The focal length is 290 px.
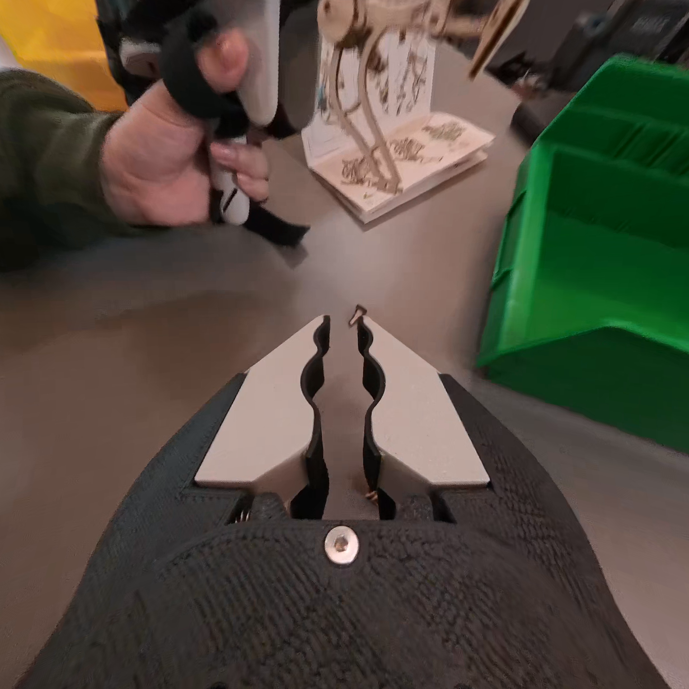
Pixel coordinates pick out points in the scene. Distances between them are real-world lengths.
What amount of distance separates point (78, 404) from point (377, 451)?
0.686ft

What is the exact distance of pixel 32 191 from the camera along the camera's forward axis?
6.96 inches

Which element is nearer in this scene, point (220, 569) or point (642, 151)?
point (220, 569)

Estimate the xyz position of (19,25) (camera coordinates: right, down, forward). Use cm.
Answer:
(-27.6, -27.1, 24.5)

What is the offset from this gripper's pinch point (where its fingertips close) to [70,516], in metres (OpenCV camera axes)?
(-0.150, 0.108, 0.005)

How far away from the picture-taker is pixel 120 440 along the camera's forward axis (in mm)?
175

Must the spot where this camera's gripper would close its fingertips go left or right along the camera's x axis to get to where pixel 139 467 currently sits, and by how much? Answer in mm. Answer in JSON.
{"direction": "left", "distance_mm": 120}

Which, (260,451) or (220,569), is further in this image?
(260,451)

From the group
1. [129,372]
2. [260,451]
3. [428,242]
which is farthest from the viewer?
[428,242]

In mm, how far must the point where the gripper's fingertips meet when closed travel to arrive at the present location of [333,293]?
77

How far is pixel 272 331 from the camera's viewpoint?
0.209 metres

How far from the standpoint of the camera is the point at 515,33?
410mm

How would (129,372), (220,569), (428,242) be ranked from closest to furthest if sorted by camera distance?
(220,569) < (129,372) < (428,242)

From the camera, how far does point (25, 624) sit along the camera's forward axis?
0.458 feet

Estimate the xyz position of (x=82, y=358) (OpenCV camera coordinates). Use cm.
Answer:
(-17.7, 0.9, 19.5)

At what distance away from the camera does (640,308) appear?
22.8cm

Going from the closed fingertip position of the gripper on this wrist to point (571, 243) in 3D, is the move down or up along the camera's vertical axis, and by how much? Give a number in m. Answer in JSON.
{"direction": "up", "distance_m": 0.075}

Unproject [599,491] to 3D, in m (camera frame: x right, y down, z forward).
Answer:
(0.154, 0.089, 0.175)

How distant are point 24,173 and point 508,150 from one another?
1.313 feet

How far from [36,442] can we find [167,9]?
23.7 cm

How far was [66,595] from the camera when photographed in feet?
0.474

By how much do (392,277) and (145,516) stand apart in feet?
0.696

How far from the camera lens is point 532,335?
0.214 metres

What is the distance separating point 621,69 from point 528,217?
0.106 m

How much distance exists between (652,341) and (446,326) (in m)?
0.120

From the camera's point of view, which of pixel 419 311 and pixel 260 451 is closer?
pixel 260 451

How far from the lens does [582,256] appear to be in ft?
0.811
